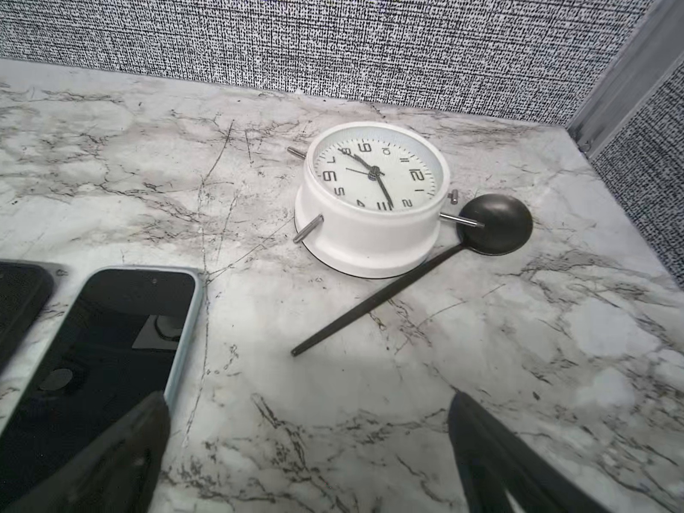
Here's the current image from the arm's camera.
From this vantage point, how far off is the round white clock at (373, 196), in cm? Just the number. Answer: 18.8
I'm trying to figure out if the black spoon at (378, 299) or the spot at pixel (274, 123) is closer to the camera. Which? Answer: black spoon at (378, 299)
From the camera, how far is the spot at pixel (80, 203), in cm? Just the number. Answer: 21.2
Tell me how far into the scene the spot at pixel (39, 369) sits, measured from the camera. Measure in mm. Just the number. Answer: 134
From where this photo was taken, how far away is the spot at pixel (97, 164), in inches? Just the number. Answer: 9.4
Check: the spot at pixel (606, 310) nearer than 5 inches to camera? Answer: nope
